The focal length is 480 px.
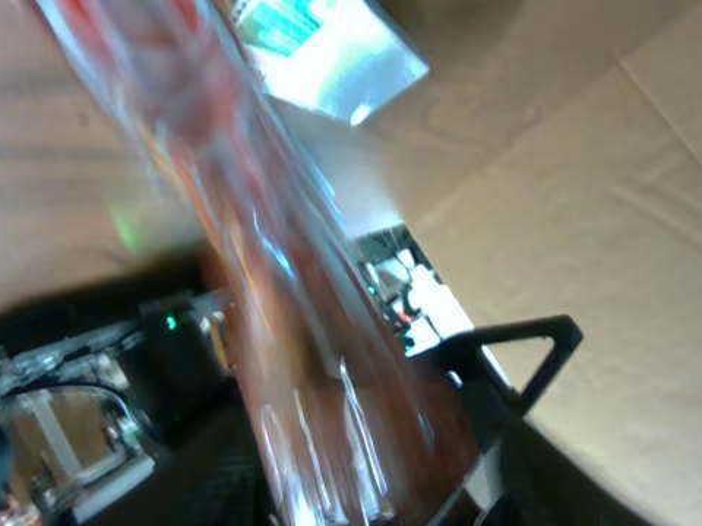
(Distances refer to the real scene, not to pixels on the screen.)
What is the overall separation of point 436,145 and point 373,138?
143mm

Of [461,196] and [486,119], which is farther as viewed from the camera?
[461,196]

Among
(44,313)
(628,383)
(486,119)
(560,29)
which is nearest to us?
(44,313)

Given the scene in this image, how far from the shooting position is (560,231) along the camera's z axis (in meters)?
0.70

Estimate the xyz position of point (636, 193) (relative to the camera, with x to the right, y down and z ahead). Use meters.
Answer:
(0.393, -0.096, 0.630)

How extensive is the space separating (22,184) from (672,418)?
0.82m

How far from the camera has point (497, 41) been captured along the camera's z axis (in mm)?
334

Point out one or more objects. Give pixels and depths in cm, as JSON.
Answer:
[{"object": "packet", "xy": [326, 59], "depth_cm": 18.3}]

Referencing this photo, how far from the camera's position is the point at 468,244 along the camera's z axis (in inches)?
31.07

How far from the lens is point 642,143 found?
24.07 inches

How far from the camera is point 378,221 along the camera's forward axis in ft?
2.21

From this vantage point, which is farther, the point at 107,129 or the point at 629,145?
the point at 629,145

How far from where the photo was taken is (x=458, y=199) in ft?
2.56

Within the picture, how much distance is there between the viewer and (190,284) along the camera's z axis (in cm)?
36.9

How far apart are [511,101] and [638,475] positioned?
0.63m

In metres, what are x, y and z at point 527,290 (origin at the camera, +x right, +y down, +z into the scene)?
(0.284, 0.043, 0.750)

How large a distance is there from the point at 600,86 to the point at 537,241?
0.767 feet

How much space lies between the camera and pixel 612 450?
28.97 inches
